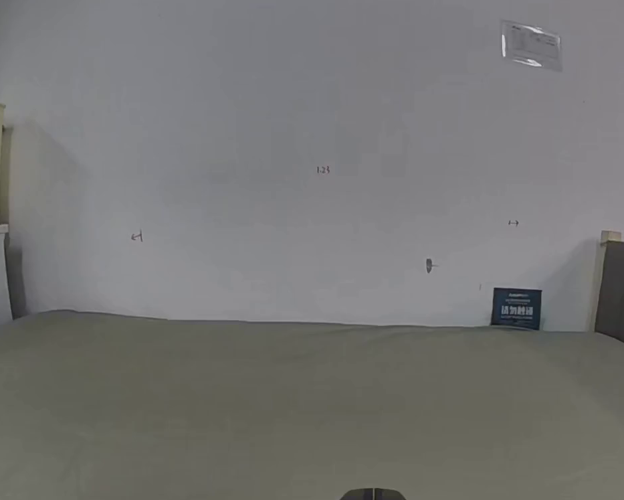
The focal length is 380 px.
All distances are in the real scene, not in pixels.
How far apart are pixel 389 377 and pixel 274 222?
0.653 m

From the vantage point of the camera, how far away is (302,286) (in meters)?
1.184

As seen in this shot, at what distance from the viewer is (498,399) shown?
1.838 feet

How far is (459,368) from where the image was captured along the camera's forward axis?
72.0cm

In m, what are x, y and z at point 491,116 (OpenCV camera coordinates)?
(0.546, -0.447, 1.085)

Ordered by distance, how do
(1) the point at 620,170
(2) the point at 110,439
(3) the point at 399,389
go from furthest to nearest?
(1) the point at 620,170
(3) the point at 399,389
(2) the point at 110,439

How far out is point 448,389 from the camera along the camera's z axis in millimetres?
620

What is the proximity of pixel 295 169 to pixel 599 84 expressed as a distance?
3.634ft

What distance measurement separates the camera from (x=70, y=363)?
754mm

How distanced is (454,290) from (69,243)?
139.4cm

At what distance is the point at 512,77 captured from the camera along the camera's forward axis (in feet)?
3.499

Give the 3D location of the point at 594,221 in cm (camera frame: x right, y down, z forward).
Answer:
(94.3, -14.0, 105.2)

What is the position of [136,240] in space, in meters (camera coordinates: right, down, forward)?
(-0.609, -0.052, 1.250)

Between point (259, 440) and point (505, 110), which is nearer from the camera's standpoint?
point (259, 440)

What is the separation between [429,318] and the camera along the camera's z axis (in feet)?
3.746

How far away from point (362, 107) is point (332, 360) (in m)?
0.768

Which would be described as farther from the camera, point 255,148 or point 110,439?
point 255,148

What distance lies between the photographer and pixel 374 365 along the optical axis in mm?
760

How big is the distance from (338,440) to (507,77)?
46.84 inches

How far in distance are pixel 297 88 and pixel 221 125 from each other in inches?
10.37

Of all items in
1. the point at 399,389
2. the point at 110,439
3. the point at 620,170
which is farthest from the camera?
the point at 620,170

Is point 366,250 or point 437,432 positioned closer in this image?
point 437,432

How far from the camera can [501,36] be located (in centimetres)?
106.1
